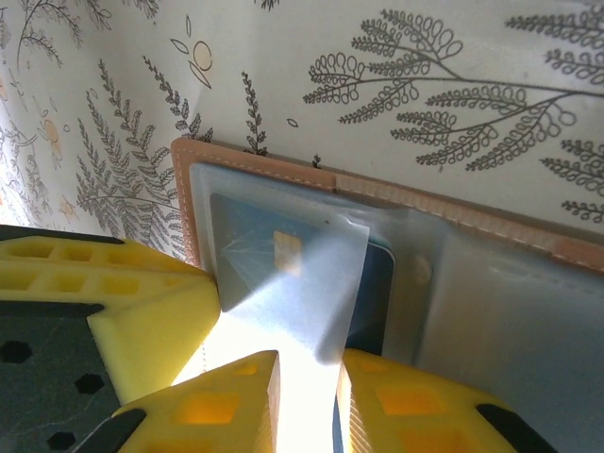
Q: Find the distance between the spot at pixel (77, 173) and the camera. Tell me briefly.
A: Approximately 17.7 cm.
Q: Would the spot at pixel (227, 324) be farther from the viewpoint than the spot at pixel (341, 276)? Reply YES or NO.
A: YES
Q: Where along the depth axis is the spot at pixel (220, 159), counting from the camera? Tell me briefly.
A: Maybe 10.2 cm.
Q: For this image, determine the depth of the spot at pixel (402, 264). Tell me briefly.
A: Roughly 7.6 cm from the viewpoint.
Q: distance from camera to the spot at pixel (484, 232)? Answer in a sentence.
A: It's 6.6 cm away.
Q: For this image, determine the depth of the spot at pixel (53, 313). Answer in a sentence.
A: Its depth is about 8.1 cm.
